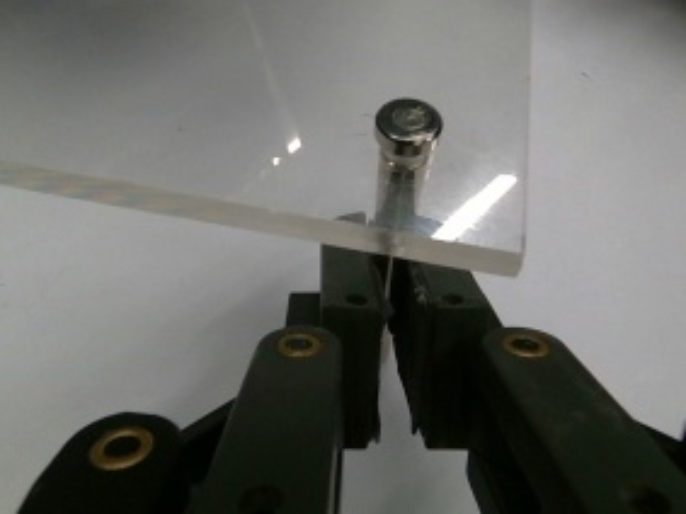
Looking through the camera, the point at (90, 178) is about 130 mm away.
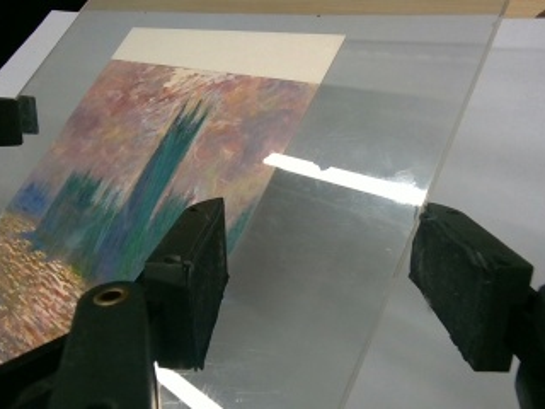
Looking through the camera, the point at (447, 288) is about 82 mm away.
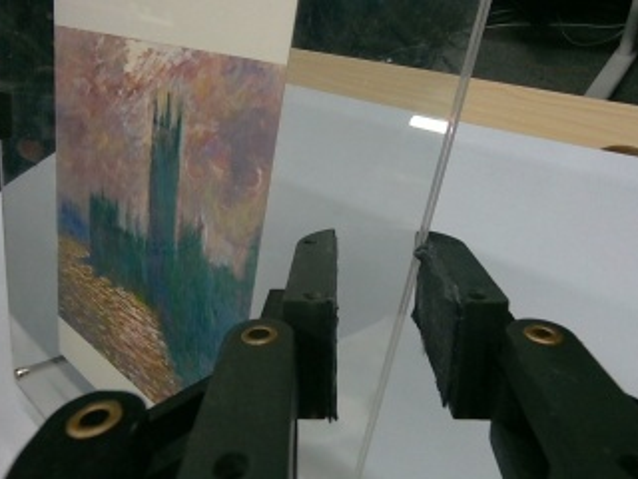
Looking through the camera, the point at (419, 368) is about 257 mm away.
